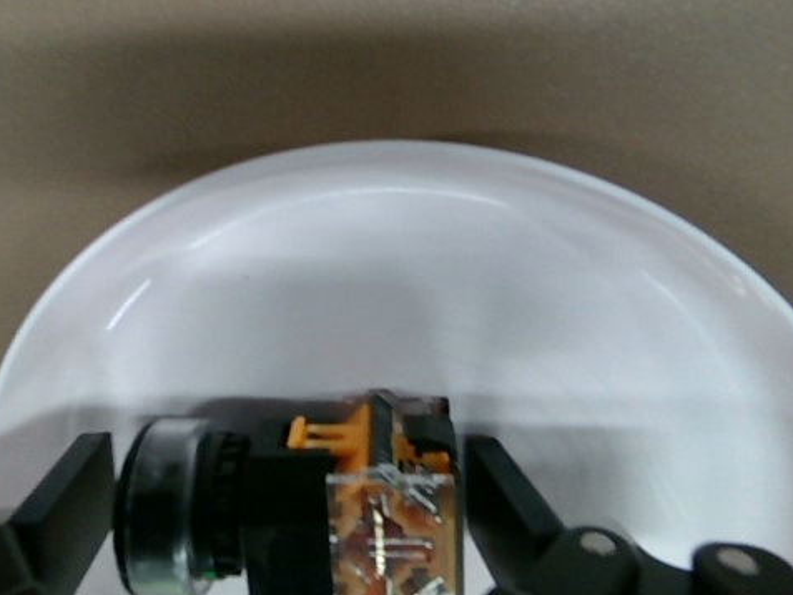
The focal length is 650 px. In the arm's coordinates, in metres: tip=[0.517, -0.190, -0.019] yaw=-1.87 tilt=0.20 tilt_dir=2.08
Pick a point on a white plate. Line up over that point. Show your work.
White plate: pixel (659, 391)
Spot straight below the gripper: (290, 446)
Offset right in the picture ~ 0.079 m
Offset up in the picture ~ 0.031 m
Picture right, in the arm's axes = (cos(yaw), sin(yaw)) = (cos(-1.87), sin(-1.87)) = (-0.295, -0.956)
Picture up, in the arm's axes = (-sin(yaw), cos(yaw)) = (0.956, -0.295)
Move = offset right * picture right + offset up * picture up = 0.079 * (-0.295, -0.956) + 0.031 * (0.956, -0.295) = (0.006, -0.085) m
Goal = tip + move = (0.517, -0.190) + (0.006, -0.085) = (0.523, -0.275) m
Length of the move = sqrt(0.006**2 + (-0.085)**2) = 0.085 m
Lined up before moving (within 0.02 m)? 0.085 >= 0.02, so no
